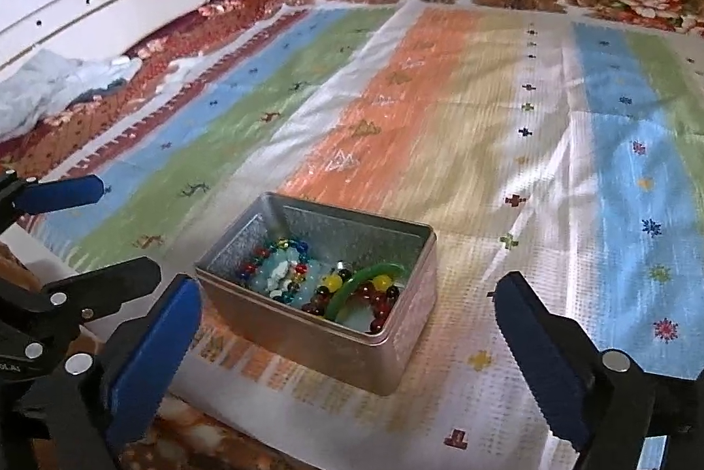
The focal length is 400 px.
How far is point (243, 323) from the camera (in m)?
0.255
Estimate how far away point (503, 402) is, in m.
0.200
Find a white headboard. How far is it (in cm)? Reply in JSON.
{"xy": [93, 23], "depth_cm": 88.1}
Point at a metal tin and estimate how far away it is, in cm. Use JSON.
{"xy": [372, 362], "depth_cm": 20.2}
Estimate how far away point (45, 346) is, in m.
0.091
